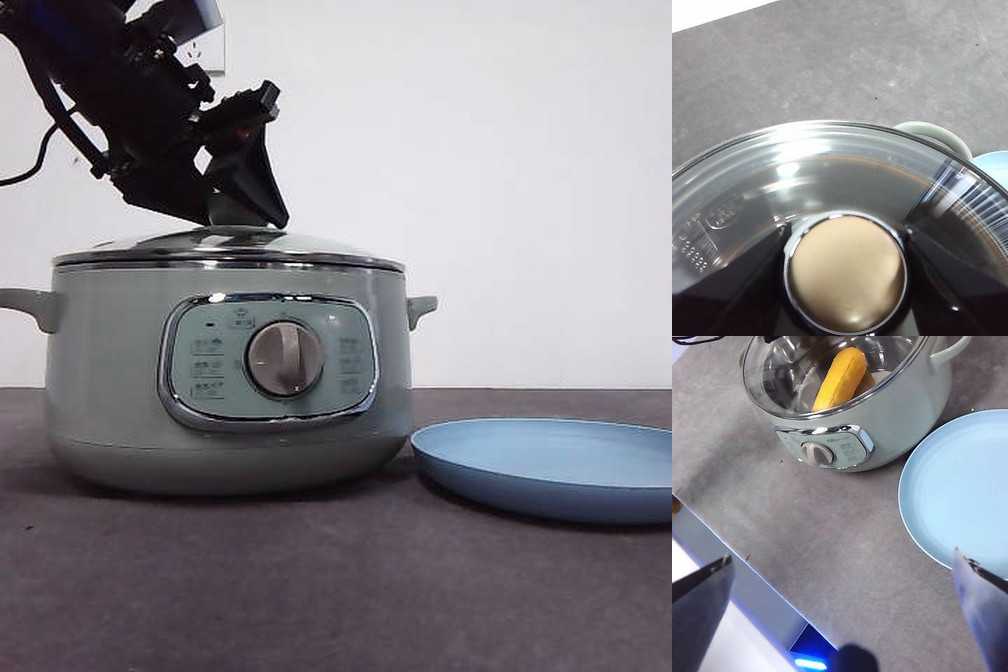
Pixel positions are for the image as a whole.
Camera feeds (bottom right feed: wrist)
Prompt: To point my fingers straight at the corn seen at (840, 377), up or down in my image?
Response: up

Prompt: How much approach distance remains between the fingertips and the corn seen at (840, 377)?
Response: 0.324 m

Prompt: State the lateral offset of the corn seen at (840, 377) with respect to the gripper tips.
Response: left by 0.007 m

